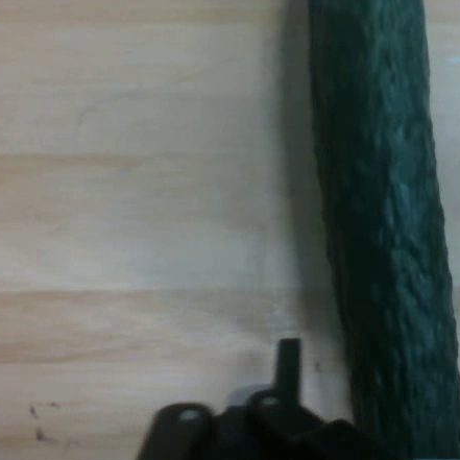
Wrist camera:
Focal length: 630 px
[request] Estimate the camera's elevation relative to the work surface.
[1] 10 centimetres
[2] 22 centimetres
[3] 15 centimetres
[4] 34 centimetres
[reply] 2
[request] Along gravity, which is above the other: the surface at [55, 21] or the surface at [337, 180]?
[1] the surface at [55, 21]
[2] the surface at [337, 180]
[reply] 2
